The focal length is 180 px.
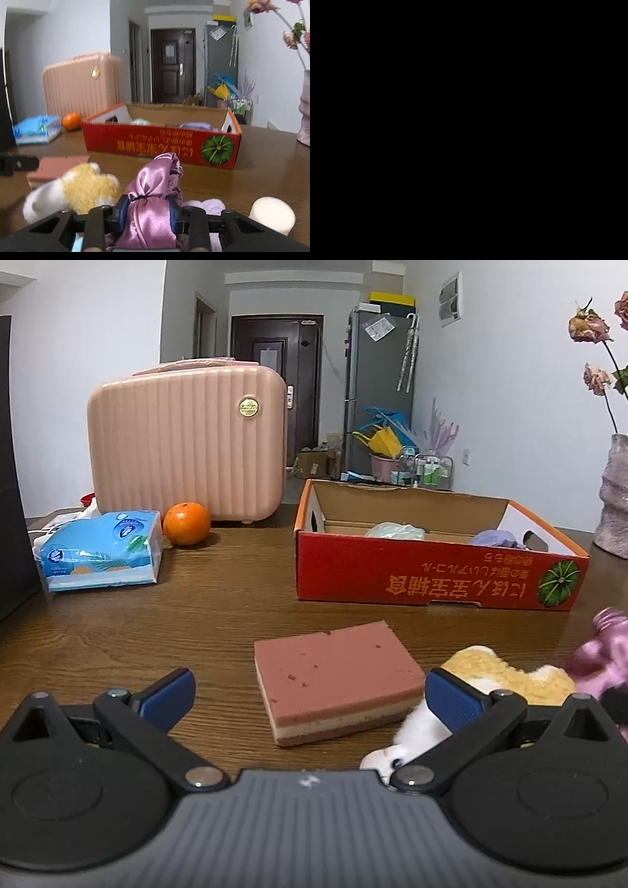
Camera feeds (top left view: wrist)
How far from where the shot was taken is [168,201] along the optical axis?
117 millimetres

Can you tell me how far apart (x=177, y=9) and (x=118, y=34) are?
207.5cm

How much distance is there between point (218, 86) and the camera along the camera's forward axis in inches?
105.20

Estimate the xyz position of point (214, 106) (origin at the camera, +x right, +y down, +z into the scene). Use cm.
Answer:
(100.3, -34.8, 294.6)

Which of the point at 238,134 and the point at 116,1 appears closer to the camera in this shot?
the point at 238,134

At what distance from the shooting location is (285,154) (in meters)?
0.383

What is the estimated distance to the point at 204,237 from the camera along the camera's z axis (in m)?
0.061

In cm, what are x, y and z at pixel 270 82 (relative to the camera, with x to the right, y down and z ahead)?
(100.6, -41.8, 133.6)

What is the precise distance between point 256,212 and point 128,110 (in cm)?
49.2

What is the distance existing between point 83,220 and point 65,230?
0.062 feet

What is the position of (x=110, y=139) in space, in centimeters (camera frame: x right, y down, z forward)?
(-9.2, 2.8, 37.2)

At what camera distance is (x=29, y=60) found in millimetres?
3054

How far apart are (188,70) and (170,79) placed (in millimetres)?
537

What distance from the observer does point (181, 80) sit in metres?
4.730

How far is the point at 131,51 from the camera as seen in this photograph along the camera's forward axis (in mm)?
3720

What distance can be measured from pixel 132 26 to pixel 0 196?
4.097 meters

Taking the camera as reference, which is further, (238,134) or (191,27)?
(191,27)

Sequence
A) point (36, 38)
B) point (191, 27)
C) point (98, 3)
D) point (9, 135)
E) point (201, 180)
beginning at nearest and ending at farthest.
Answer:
point (201, 180) → point (9, 135) → point (98, 3) → point (36, 38) → point (191, 27)

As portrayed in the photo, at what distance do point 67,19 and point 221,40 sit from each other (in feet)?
8.751

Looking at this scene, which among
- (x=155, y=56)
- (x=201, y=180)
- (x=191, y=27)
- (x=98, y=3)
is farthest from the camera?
(x=155, y=56)

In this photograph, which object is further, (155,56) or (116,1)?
(155,56)

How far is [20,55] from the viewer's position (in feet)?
10.061

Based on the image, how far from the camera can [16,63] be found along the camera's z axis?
3.154m
